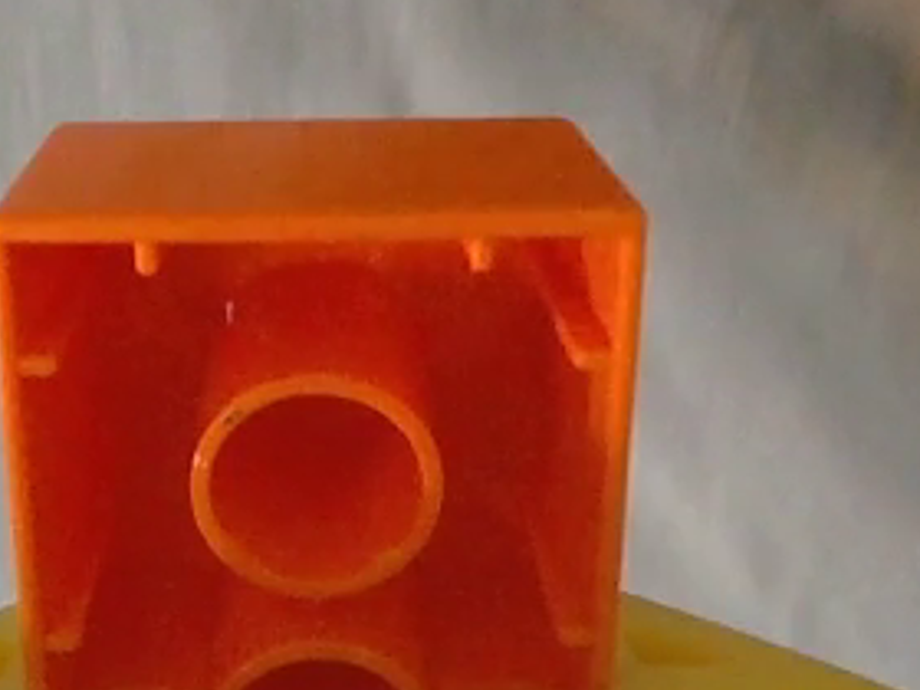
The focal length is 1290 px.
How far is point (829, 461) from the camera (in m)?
0.204
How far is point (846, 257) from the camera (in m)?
0.208
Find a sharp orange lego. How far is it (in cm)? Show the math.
Pixel: (317, 507)
Endpoints: (21, 542), (619, 542)
Size in pixels = 619 − 21 = 598 px
Real size ≈ 3.0 cm
Depth = focal length × real size ÷ size in pixels = 1290 × 3.0 ÷ 598 = 6.5 cm
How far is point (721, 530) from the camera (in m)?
0.205
